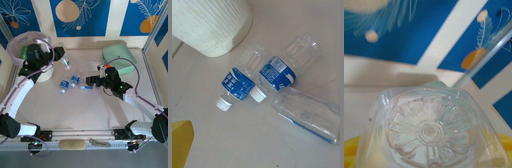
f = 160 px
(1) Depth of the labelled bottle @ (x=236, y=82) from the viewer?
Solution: In camera coordinates, the labelled bottle @ (x=236, y=82) has a depth of 31.7 centimeters.
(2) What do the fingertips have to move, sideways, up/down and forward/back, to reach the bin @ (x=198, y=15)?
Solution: For the jaws to reach the bin @ (x=198, y=15), they need to travel 15.4 centimeters left, 3.4 centimeters up and 30.1 centimeters forward.
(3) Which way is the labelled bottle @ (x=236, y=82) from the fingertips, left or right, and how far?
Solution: The left/right displacement of the labelled bottle @ (x=236, y=82) relative to the tool tip is 5.9 centimeters left.
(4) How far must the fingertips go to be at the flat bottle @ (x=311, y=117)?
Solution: The gap between the jaw tips and the flat bottle @ (x=311, y=117) is about 15.2 centimeters.
